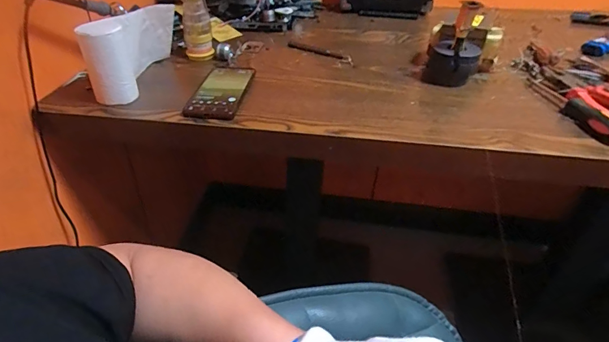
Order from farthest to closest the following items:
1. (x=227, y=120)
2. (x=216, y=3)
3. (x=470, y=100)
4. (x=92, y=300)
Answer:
(x=216, y=3), (x=470, y=100), (x=227, y=120), (x=92, y=300)

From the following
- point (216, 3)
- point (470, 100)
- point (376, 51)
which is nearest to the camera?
point (470, 100)

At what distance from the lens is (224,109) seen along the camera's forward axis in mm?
529

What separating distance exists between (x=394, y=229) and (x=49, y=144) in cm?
111.0

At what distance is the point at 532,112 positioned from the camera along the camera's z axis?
22.11 inches

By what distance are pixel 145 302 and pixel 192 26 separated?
504 millimetres

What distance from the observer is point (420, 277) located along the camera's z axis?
4.420 ft

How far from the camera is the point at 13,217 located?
0.571 m

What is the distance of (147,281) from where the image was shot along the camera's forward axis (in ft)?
1.105

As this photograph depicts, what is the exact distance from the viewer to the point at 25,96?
1.776 feet

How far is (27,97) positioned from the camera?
0.547m

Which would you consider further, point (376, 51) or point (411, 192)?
point (411, 192)

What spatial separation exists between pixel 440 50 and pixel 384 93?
9.6 centimetres

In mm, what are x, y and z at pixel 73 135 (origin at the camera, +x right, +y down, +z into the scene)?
(-373, -57, 587)

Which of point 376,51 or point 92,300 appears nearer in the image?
point 92,300

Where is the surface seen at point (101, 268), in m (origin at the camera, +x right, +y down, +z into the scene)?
(-0.184, 0.088, 0.328)

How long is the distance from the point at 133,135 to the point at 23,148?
18.8 cm

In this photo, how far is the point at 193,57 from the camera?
70.8cm

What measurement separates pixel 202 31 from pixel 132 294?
1.633 feet

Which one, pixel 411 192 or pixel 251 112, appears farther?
pixel 411 192

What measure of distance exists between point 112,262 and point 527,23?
0.902 meters

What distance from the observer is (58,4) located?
1.880ft

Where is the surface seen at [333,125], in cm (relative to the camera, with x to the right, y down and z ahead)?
(3.5, -6.0, 52.1)
